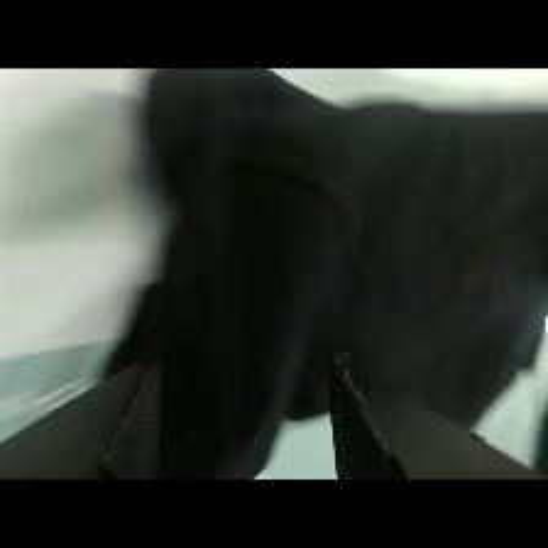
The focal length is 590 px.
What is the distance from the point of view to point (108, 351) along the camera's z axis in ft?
0.78

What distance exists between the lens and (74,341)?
226 millimetres

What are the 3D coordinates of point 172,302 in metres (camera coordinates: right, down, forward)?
(-0.035, 0.008, 0.251)

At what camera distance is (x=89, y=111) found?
21.3 centimetres

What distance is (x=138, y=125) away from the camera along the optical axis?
0.23 m

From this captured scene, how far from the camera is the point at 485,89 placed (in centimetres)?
41.3

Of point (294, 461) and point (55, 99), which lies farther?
point (294, 461)

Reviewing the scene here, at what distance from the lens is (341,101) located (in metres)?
0.31

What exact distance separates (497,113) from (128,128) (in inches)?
12.13

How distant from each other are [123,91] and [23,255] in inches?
2.82

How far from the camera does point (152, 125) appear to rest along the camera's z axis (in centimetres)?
23.3

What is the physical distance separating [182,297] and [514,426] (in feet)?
1.52

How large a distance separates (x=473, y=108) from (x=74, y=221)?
0.996ft

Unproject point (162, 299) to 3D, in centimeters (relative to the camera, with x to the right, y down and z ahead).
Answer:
(-3.9, 0.7, 24.9)

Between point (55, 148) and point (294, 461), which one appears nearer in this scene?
point (55, 148)

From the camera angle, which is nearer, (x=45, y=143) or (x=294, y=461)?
(x=45, y=143)

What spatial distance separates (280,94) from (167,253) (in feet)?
0.30

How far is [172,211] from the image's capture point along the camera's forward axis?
0.25m

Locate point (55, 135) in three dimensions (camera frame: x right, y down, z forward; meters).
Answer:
(-0.070, -0.052, 0.205)

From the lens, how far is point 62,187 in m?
0.21
